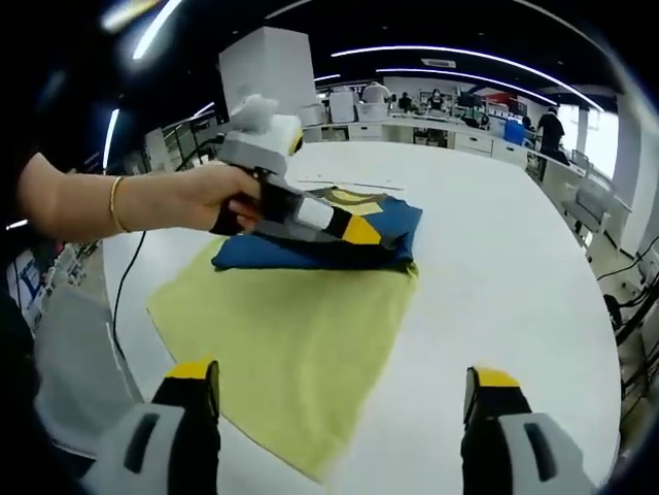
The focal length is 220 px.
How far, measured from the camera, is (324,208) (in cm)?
18.7

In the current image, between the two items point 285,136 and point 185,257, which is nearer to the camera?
point 285,136

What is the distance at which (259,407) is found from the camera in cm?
15.1

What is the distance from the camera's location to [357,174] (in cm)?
54.7

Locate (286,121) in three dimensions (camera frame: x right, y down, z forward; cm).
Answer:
(-5.0, -13.7, 16.9)

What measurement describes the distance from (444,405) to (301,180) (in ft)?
1.913

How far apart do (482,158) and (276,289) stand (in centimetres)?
94.0

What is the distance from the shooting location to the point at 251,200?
0.185 meters

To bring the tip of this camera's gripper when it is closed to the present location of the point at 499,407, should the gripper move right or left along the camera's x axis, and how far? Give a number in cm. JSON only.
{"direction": "right", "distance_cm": 5.1}

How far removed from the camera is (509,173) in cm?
55.4

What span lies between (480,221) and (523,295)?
0.586 feet

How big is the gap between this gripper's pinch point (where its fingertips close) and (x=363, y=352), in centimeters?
6.5

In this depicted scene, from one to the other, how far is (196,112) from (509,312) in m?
6.839

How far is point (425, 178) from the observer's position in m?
0.496

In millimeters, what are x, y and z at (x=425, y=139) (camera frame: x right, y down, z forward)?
(1829, -2656, 3761)

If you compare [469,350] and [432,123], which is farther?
[432,123]

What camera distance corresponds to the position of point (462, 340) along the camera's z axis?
180 mm

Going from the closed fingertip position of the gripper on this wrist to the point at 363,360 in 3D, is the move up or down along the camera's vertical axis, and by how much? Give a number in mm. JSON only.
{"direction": "down", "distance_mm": 30}

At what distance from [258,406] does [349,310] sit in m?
0.133

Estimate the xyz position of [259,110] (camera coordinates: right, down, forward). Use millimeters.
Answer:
(-70, -138, 147)

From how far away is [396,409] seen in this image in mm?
143

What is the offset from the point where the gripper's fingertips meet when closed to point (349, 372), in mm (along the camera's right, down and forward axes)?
(-2, 38, 45)

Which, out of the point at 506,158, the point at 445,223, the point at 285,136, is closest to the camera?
the point at 285,136

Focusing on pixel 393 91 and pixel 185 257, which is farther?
pixel 393 91

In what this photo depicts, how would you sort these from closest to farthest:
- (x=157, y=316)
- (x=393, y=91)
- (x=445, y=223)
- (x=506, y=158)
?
1. (x=157, y=316)
2. (x=445, y=223)
3. (x=506, y=158)
4. (x=393, y=91)

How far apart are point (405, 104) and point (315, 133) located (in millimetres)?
3427

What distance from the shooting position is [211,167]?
0.495ft
